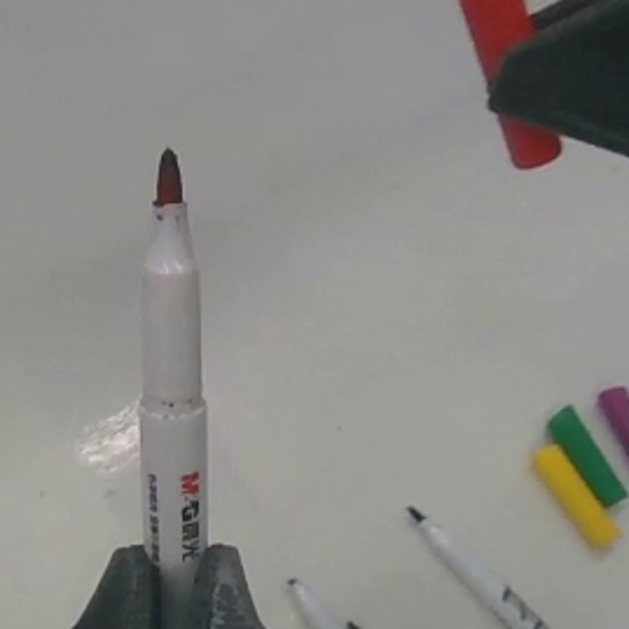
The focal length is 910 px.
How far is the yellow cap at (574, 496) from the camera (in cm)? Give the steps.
True size ~ 4.2 cm
Edges: (540, 449), (609, 543)
Size in pixels = sqrt((609 - 540)**2 + (543 - 449)**2) = 117 px
Distance = focal length * true size / size in pixels = 910 * 4.2 / 117 = 32.7 cm
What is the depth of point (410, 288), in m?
0.374
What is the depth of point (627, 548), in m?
0.339
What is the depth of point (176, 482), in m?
0.130
